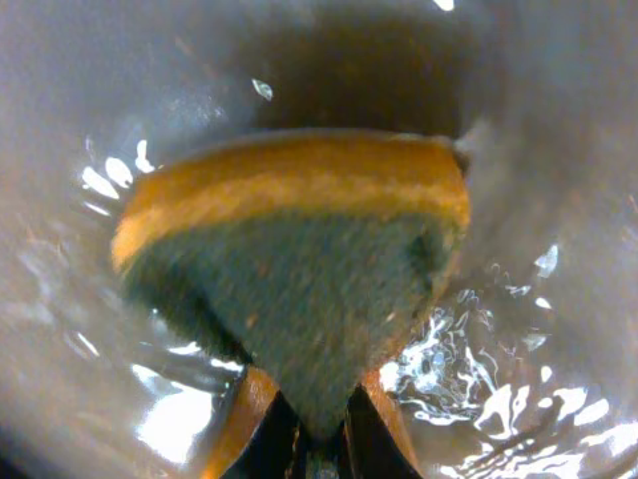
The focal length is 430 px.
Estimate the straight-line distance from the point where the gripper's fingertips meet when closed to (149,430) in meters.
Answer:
0.040

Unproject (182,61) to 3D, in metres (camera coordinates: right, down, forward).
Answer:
(-0.022, -0.029, 0.070)

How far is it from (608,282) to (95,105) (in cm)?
10.1

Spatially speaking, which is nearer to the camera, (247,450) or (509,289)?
(247,450)

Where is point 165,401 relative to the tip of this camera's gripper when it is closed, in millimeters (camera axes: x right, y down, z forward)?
(-34, 2, 1)

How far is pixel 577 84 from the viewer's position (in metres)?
0.070

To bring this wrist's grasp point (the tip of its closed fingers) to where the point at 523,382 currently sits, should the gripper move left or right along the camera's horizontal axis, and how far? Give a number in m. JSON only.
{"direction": "right", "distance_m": 0.042}

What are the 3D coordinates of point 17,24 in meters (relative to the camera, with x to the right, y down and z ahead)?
(-0.051, -0.036, 0.072)

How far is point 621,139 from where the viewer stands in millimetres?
73

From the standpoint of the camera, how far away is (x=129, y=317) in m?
0.088

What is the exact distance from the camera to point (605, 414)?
9.2 cm

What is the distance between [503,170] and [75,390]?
10.1 cm

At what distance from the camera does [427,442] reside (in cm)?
9.4

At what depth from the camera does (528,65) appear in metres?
0.069

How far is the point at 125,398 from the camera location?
0.316ft

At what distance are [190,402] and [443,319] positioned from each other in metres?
0.058

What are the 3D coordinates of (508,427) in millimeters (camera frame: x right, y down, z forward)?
(41, 40, 92)

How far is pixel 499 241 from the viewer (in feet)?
0.259

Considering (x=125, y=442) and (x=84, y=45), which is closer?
(x=84, y=45)

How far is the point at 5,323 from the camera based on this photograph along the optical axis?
0.094 metres

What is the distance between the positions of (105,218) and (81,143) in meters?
0.014

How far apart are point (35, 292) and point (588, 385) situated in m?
0.118

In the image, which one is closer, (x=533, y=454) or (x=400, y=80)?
(x=400, y=80)

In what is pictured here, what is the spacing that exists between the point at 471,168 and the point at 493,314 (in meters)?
0.030
